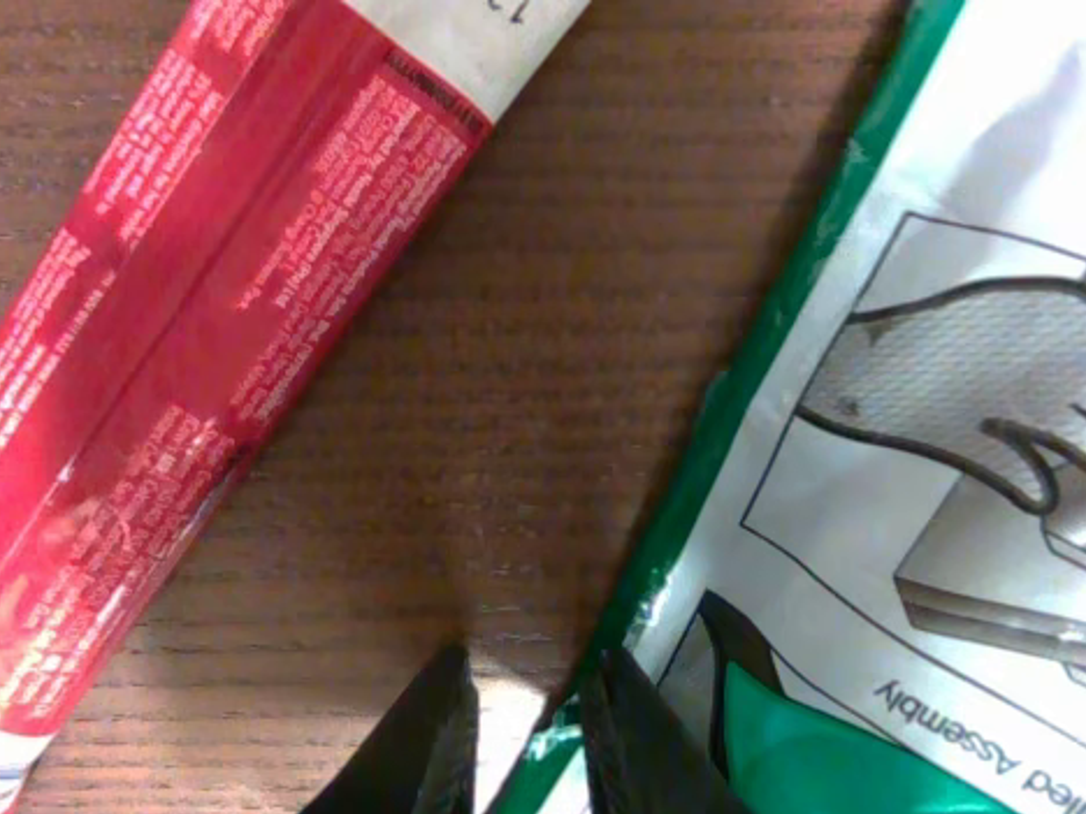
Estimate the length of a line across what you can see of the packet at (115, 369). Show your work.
Real size ≈ 2.7 cm
Edges: (18, 300), (247, 463)
Apparent size = sqrt((247 - 18)^2 + (463 - 300)^2) = 281 px
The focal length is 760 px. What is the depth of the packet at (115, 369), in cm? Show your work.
Distance = focal length * real size / apparent size = 760 * 2.7 / 281 = 7.3 cm
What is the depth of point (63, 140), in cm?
7.9
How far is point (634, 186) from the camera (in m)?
0.08
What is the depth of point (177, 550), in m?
0.08
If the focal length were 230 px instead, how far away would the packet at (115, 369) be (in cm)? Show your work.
Distance = focal length * real size / apparent size = 230 * 2.7 / 281 = 2.2 cm
